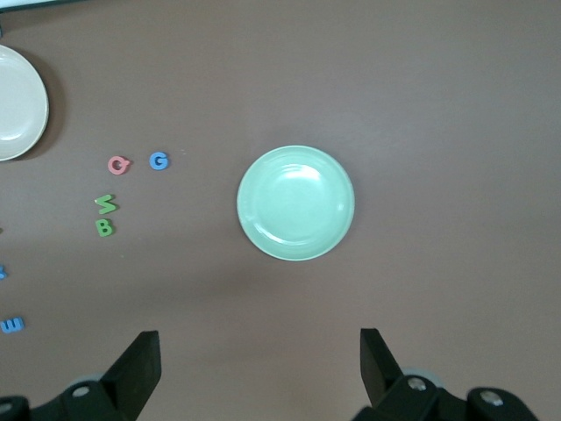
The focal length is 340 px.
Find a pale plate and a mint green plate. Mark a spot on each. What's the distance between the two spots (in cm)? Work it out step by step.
Pale plate: pixel (24, 103), depth ≈ 59.4 cm
Mint green plate: pixel (294, 193), depth ≈ 59.6 cm
Offset across the image ≈ 50.4 cm
Depth offset = 59.6 - 59.4 = 0.2 cm
Straight-line distance = sqrt(offset across the image^2 + depth offset^2) = sqrt(50.4^2 + 0.2^2) = 50.4 cm
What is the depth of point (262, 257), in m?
0.615
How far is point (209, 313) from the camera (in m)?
0.629
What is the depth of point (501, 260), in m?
0.601
